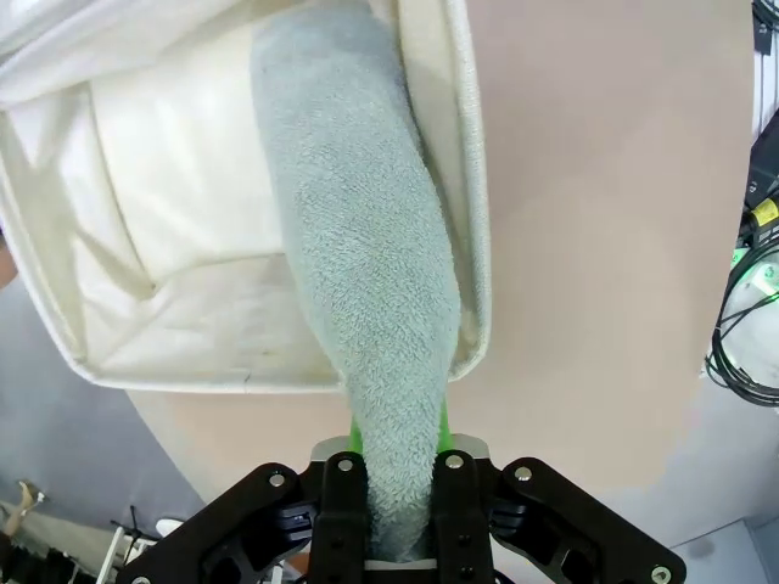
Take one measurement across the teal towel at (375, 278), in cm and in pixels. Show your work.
Real size ≈ 5.2 cm
Endpoints: (301, 297), (452, 260)
Size in pixels = sqrt((452 - 301)^2 + (297 - 260)^2) = 155 px
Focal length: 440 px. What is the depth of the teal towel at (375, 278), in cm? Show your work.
Depth = focal length * real size / size in pixels = 440 * 5.2 / 155 = 14.8 cm
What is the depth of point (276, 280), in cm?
30.4
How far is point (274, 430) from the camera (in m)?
0.45
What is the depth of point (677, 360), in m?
0.40
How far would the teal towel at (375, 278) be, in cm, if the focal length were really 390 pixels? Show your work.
Depth = focal length * real size / size in pixels = 390 * 5.2 / 155 = 13.1 cm
